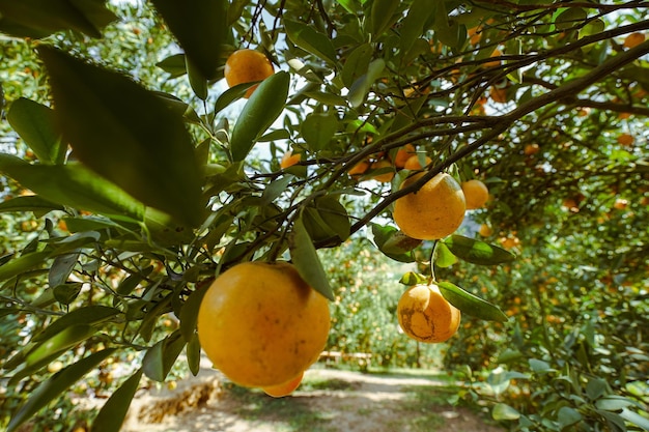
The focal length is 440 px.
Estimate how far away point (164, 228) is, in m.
0.30
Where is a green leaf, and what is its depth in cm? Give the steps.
Position in the image: (125, 135)
Edges: (38, 48), (200, 209)
Apparent span = √((200 - 38)² + (209 - 48)²) = 228 px
Physical span ≈ 6.7 cm
Depth = focal length × physical span / apparent span = 440 × 6.7 / 228 = 12.9 cm
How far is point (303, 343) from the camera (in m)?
0.25
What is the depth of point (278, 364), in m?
0.25
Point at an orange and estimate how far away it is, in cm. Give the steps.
Position in the image: (262, 323)
Edges: (198, 321), (329, 325)
Apparent span = √((329 - 198)² + (325 - 321)²) = 131 px
Physical span ≈ 7.3 cm
Depth = focal length × physical span / apparent span = 440 × 7.3 / 131 = 24.5 cm
